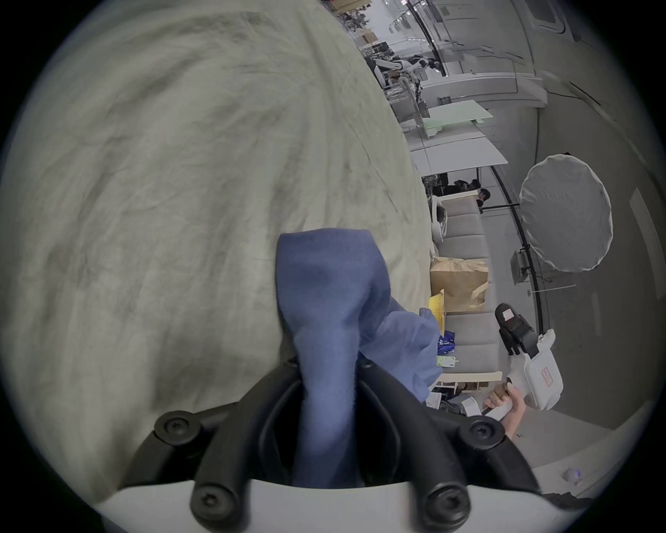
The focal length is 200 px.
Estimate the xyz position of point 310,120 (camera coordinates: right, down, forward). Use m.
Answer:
(-0.019, -0.123, 0.135)

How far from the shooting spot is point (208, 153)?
0.067 metres

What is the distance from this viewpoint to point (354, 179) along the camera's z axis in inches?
7.70

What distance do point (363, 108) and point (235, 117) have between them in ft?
1.007

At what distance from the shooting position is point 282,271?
0.335ft

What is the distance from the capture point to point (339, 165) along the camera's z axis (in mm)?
169

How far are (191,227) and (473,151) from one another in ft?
12.073

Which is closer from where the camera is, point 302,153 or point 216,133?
point 216,133

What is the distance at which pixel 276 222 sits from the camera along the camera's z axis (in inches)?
4.04

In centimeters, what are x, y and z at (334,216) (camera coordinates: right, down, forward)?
(0.1, -4.1, 15.4)

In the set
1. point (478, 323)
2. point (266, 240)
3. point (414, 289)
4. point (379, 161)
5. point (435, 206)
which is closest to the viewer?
point (266, 240)

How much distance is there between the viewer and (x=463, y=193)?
1.148m

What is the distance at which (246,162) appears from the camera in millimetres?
86

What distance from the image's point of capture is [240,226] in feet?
0.274

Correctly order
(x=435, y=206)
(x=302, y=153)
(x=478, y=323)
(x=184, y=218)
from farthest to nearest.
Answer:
(x=435, y=206)
(x=478, y=323)
(x=302, y=153)
(x=184, y=218)

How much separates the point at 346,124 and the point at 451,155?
11.102 ft

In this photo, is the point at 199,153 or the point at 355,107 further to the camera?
the point at 355,107

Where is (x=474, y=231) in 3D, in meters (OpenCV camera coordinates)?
(0.881, -0.220, 1.017)

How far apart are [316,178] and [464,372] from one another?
3.551ft

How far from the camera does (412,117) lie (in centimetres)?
363.4

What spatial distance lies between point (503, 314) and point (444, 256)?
0.889m

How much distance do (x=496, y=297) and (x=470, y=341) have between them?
284 millimetres

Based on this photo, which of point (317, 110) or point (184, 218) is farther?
point (317, 110)
